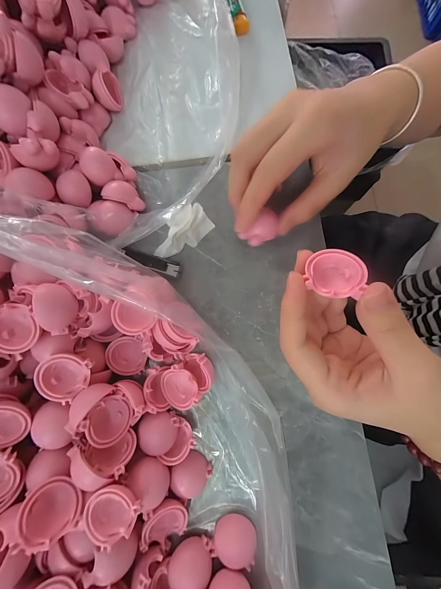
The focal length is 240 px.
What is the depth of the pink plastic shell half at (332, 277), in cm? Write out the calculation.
Opposite edges: (303, 275), (368, 275)
Real size ≈ 3.6 cm
Size in the image = 368 - 303 = 65 px
Depth = focal length · real size / size in the image = 240 · 3.6 / 65 = 13.3 cm
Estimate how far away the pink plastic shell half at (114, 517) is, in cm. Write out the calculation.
Opposite edges: (86, 535), (138, 501)
Real size ≈ 3.6 cm
Size in the image = √((138 - 86)² + (535 - 501)²) = 62 px
Depth = focal length · real size / size in the image = 240 · 3.6 / 62 = 13.9 cm
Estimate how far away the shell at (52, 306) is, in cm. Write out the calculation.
Opposite edges: (55, 283), (55, 335)
Real size ≈ 3.2 cm
Size in the image = 335 - 283 = 52 px
Depth = focal length · real size / size in the image = 240 · 3.2 / 52 = 14.8 cm
